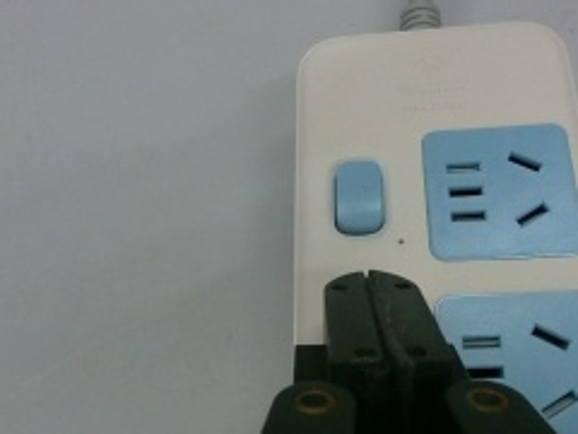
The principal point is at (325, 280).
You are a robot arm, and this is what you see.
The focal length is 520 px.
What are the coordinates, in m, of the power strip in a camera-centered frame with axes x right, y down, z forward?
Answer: 0.041, -0.048, 0.131
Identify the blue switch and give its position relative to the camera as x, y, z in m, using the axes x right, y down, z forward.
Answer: 0.008, -0.020, 0.123
